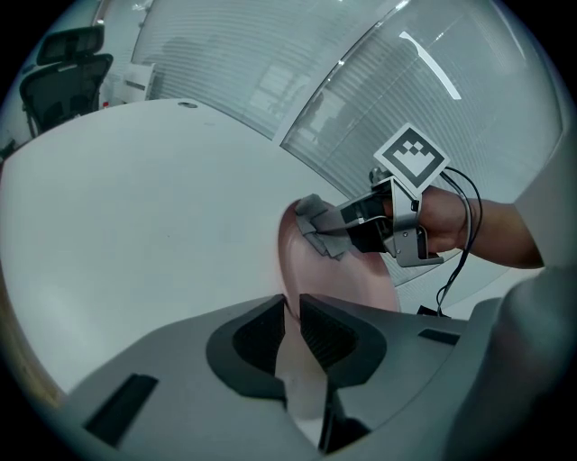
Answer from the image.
**Question:** From this vantage point, how far off is the spot at pixel (172, 271) in centimeters? Reply in plain English.
**Answer:** The spot at pixel (172, 271) lies at roughly 9.5 cm from the camera.

**Question:** Check whether the distance from the camera to the spot at pixel (181, 194) is below 7 cm.
**Answer:** no

**Question:** Can you tell how far the spot at pixel (274, 122) is from the camera in centimeters? Reply in plain English.
**Answer:** The spot at pixel (274, 122) has a depth from the camera of 37.1 cm.

**Question:** I want to know how far the spot at pixel (353, 239) is from the camera. Measure in centimeters. Reply in plain English.
**Answer:** The camera sees the spot at pixel (353, 239) at a depth of 18.3 cm.

**Question:** Straight-line distance, the spot at pixel (338, 114) to the spot at pixel (181, 194) in centimeters? Reply in plain English.
**Answer:** Taking depth into account, the spot at pixel (338, 114) and the spot at pixel (181, 194) are 44.7 cm apart.

**Question:** What's the distance from my viewpoint to the spot at pixel (227, 209) in centimeters? Reply in plain English.
**Answer:** From where the picture was taken, the spot at pixel (227, 209) is about 16.7 cm away.

